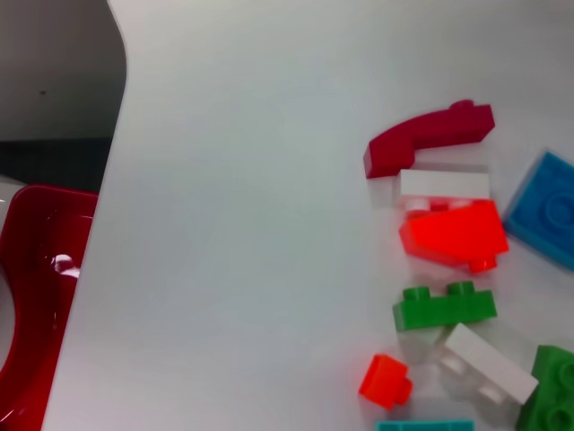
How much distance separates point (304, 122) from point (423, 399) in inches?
4.38

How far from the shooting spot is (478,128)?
0.658 ft

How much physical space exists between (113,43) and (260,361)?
607 millimetres

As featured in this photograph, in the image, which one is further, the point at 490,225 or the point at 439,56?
the point at 439,56

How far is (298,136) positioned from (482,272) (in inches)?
3.39

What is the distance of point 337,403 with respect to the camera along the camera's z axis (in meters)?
0.19

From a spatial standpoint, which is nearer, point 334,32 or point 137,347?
point 137,347

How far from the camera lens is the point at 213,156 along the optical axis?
0.21 meters

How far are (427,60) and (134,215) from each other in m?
0.13

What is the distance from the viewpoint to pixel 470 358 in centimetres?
18.1

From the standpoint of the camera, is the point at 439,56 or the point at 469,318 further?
the point at 439,56

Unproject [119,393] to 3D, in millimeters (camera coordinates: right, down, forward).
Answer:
(-59, 60, 188)

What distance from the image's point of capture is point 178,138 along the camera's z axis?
212mm

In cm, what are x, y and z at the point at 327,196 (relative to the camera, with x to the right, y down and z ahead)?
(1.4, -0.8, 20.7)

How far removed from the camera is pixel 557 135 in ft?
0.70

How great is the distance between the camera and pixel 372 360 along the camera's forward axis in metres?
0.19

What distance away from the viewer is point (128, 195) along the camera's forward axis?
206 millimetres

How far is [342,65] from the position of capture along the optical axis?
0.726 ft

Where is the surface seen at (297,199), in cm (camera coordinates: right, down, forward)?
(0.2, -0.7, 20.7)

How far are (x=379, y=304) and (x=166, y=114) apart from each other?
0.11 meters

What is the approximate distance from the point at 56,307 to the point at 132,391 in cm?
55.6
